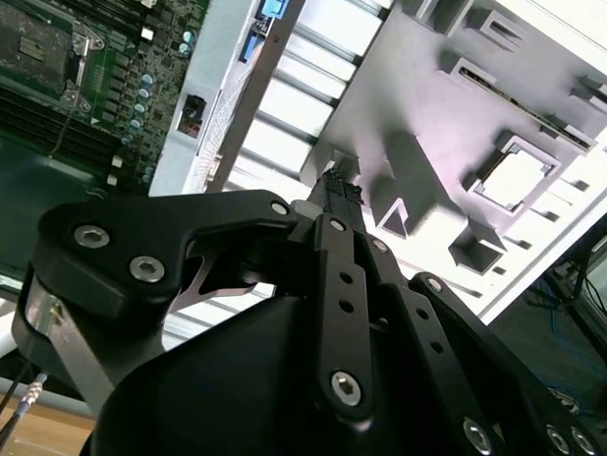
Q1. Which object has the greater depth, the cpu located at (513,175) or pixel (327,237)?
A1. The cpu located at (513,175), I'd say.

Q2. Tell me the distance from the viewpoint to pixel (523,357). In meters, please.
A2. 1.711 meters, roughly.

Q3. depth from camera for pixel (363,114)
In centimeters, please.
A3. Estimated at 34.2 centimeters.

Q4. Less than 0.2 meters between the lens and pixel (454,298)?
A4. yes

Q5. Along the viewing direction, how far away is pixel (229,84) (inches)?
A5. 7.4 inches or so.

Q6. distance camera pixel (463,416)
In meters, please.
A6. Somewhere near 0.068 meters.

